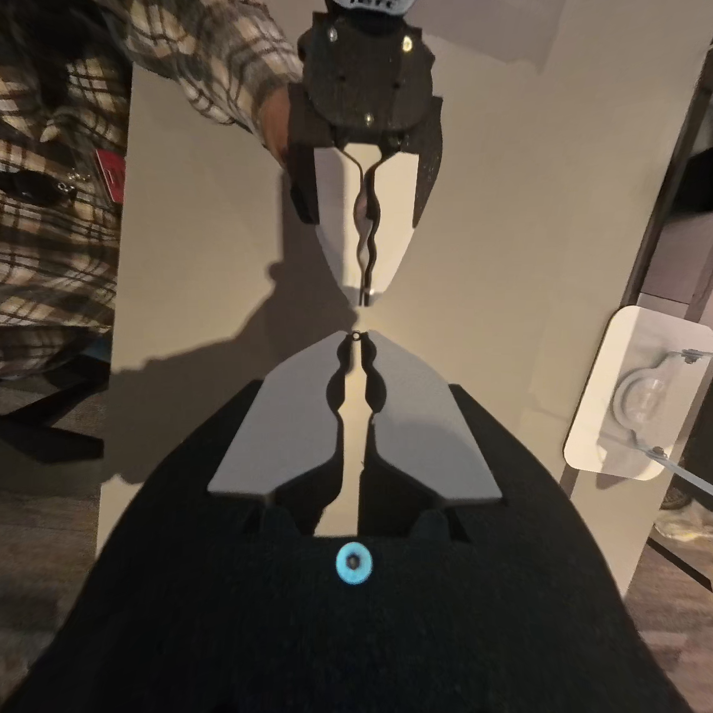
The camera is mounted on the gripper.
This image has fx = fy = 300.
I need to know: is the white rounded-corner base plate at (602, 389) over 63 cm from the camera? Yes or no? no
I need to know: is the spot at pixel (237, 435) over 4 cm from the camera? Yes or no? yes
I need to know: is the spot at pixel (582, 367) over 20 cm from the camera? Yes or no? yes
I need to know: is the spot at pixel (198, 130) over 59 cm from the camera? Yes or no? no
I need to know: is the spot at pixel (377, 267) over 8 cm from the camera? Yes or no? yes
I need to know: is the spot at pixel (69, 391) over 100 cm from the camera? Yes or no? no
